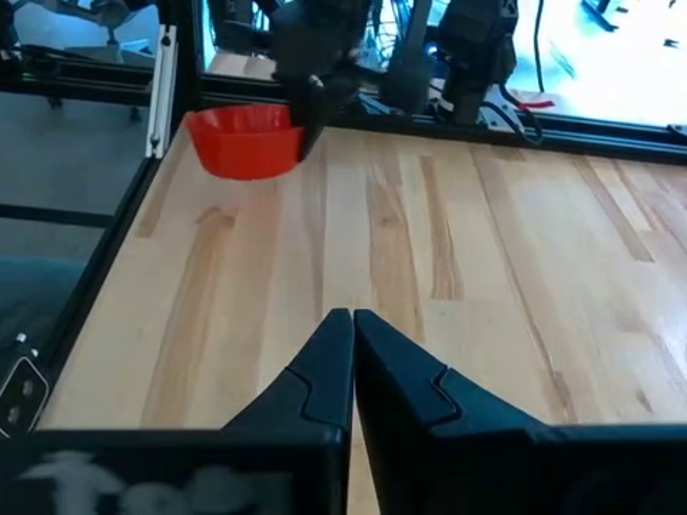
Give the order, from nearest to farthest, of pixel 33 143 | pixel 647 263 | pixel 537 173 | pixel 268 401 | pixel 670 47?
pixel 268 401 → pixel 647 263 → pixel 537 173 → pixel 33 143 → pixel 670 47

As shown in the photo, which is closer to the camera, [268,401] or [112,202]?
[268,401]

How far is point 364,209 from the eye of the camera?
502mm

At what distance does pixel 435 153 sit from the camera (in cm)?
60.3

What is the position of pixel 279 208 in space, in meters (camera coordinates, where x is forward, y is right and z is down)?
(0.484, -0.067, -0.052)

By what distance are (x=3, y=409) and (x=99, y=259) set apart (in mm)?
167

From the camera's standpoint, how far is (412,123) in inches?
24.37

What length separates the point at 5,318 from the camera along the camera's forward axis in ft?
1.901

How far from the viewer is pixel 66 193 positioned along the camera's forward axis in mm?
1737

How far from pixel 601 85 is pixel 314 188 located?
3.272m

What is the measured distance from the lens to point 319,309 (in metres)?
0.398

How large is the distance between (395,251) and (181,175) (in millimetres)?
247

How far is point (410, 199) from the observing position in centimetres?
52.8

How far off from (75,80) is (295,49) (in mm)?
397

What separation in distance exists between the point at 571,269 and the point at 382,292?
8.00 inches

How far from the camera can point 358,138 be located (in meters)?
0.607

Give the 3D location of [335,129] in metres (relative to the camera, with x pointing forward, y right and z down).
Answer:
(0.614, -0.011, -0.169)

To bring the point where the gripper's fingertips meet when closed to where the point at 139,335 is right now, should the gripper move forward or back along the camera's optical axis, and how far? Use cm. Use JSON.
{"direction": "forward", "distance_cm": 24.5}

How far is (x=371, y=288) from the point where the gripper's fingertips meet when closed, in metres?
0.315

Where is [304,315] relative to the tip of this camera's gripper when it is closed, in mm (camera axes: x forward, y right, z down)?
(282, -38, 31)

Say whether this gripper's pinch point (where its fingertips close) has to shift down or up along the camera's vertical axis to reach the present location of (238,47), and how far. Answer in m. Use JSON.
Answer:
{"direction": "up", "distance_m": 0.198}

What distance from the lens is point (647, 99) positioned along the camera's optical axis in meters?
3.009

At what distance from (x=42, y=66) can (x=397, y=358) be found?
0.705m

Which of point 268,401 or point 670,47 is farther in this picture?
point 670,47

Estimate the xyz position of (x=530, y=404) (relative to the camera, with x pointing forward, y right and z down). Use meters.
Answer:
(0.363, 0.142, 0.112)

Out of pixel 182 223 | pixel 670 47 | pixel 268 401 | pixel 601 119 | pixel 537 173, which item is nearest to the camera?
pixel 268 401

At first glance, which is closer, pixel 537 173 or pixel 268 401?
pixel 268 401
